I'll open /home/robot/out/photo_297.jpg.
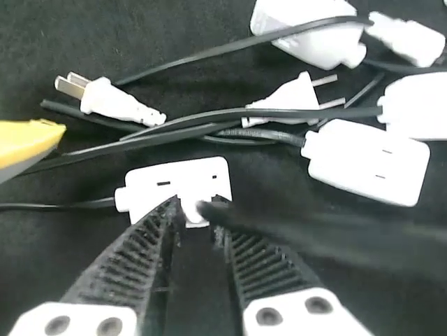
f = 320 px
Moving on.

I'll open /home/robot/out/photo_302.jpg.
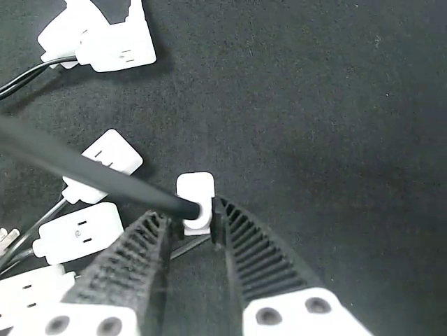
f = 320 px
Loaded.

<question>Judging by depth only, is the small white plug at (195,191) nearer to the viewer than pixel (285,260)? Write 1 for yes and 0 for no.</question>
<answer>0</answer>
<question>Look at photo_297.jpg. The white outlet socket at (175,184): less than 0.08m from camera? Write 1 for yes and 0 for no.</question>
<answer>0</answer>
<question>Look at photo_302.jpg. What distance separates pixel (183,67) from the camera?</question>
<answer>0.250m</answer>
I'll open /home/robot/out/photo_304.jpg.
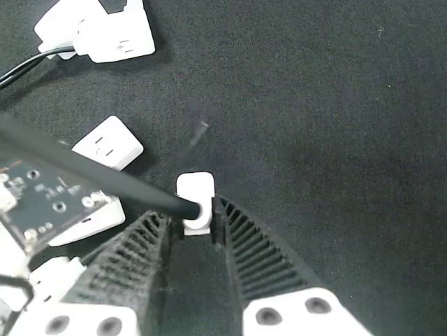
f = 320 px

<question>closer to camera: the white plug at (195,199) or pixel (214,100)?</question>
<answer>The white plug at (195,199)</answer>
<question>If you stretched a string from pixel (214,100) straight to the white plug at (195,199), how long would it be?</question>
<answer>0.129m</answer>
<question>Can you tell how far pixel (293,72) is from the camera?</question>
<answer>0.241m</answer>
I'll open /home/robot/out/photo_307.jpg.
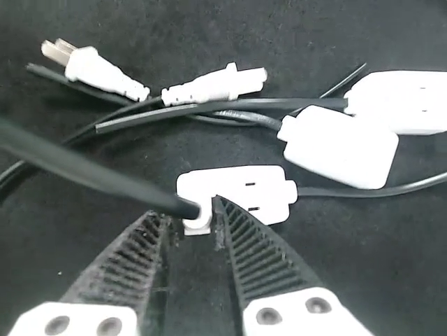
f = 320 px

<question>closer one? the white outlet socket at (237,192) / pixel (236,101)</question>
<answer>The white outlet socket at (237,192)</answer>
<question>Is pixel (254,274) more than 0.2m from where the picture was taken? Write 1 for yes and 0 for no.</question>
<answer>0</answer>
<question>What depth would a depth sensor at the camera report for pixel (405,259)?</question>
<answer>0.174m</answer>
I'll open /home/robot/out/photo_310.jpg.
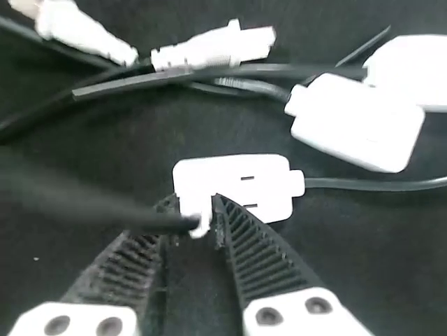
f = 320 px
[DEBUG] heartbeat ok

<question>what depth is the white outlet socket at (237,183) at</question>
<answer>0.134m</answer>
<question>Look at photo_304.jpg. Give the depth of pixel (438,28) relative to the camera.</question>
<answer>0.243m</answer>
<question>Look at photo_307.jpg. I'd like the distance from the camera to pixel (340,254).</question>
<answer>0.172m</answer>
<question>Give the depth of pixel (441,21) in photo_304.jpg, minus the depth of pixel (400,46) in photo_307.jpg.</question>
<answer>0.058m</answer>
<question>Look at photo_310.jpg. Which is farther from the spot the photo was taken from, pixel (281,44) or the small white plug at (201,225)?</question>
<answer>Pixel (281,44)</answer>
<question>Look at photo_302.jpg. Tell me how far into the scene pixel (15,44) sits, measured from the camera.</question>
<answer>0.260m</answer>
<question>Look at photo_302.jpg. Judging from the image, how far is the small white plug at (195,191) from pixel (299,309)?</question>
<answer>0.064m</answer>
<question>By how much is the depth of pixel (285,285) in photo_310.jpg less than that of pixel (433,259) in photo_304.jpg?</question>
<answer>0.128m</answer>
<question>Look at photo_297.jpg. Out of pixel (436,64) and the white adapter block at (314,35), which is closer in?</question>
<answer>The white adapter block at (314,35)</answer>
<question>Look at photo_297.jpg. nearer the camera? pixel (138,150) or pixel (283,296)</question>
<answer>Pixel (283,296)</answer>
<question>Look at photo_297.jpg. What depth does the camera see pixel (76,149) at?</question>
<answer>0.166m</answer>
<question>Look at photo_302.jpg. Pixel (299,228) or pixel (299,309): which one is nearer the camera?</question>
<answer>Pixel (299,309)</answer>
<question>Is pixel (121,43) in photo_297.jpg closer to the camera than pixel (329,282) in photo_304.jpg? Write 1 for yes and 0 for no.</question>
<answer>1</answer>
